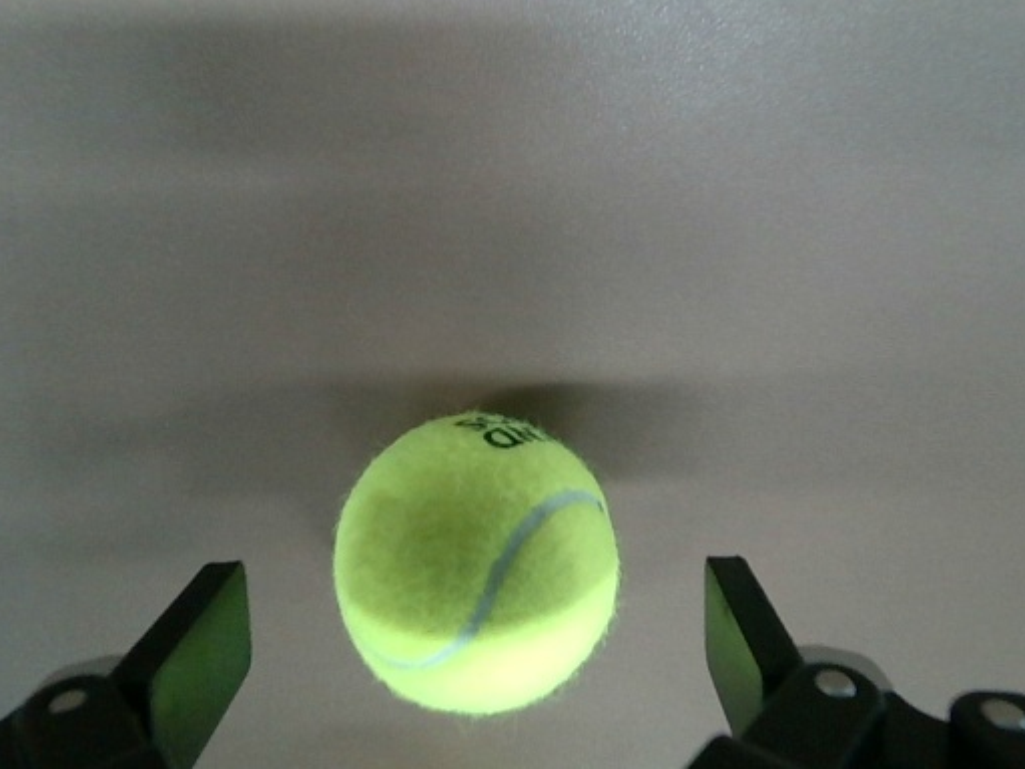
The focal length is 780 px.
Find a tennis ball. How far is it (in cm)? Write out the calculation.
Location: (476, 573)
Endpoints: (442, 418), (507, 710)
Size in pixels = √((507 − 442)² + (710 − 418)²) = 299 px
Physical size ≈ 6.7 cm
Depth = focal length × physical size ÷ size in pixels = 780 × 6.7 ÷ 299 = 17.5 cm
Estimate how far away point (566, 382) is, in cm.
21.7
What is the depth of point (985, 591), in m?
0.248
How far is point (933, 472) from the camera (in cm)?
23.2
